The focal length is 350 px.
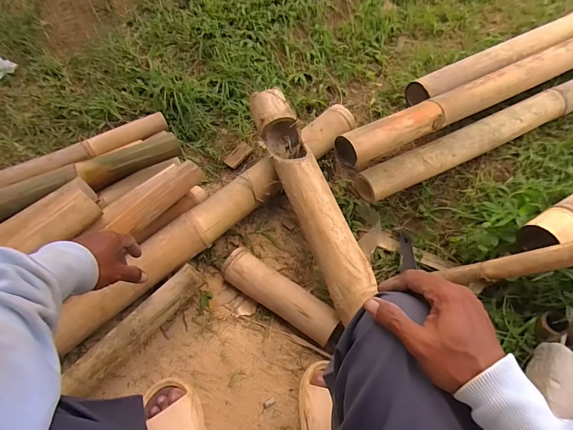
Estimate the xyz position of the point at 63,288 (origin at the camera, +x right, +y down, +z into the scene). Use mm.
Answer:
(-225, 74, 359)

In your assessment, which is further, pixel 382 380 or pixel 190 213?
pixel 190 213

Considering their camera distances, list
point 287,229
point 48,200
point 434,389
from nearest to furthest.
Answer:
point 434,389, point 48,200, point 287,229

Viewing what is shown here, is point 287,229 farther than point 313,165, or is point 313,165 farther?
point 287,229

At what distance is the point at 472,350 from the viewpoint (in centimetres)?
28.6

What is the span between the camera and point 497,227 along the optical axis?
2.212 ft

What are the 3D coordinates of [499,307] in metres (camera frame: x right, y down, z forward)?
(0.434, 0.187, 0.701)

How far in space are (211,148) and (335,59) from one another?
0.482m

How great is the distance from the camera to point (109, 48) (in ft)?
3.354

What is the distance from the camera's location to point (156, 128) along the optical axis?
36.05 inches

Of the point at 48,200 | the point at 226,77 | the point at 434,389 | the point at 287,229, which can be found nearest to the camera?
the point at 434,389

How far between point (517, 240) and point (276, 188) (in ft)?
1.597

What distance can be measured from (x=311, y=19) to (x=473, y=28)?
1.740 ft

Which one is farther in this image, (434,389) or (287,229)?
(287,229)

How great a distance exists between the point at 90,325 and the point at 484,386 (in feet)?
2.057

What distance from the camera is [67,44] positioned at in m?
1.026

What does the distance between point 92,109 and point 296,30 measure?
623mm

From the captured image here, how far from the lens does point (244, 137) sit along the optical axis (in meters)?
0.940

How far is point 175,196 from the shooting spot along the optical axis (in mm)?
720

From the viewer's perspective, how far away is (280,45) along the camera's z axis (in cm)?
103.6

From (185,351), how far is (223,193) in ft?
1.080

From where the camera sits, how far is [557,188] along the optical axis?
2.535 feet

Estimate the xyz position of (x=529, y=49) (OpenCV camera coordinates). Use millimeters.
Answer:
(632, -430, 891)
